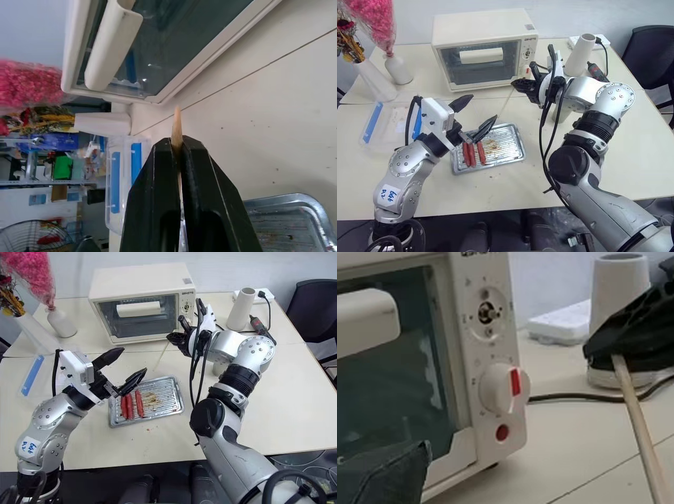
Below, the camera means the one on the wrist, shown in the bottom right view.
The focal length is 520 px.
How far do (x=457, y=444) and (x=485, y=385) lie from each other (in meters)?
0.046

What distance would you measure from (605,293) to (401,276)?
29.3cm

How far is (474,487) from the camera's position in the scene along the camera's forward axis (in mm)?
418

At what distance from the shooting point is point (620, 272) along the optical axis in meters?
0.534

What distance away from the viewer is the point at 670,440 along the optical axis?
45.4 cm

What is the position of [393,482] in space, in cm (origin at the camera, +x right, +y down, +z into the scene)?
(-1.8, 1.7, 8.3)

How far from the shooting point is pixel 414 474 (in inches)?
3.70

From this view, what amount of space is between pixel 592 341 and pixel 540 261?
0.601 m

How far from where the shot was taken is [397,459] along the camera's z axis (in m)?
0.088

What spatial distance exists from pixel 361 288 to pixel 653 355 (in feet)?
0.549

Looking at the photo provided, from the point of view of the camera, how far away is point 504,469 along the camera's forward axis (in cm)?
43.6

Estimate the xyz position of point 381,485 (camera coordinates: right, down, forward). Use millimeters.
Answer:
(-19, 16, 79)

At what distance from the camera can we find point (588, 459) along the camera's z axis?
1.447ft

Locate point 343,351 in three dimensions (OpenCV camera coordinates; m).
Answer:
(-0.076, -0.011, 0.253)

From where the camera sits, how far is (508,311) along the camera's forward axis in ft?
1.193

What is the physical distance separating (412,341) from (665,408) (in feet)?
0.984

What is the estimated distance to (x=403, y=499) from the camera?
0.283ft
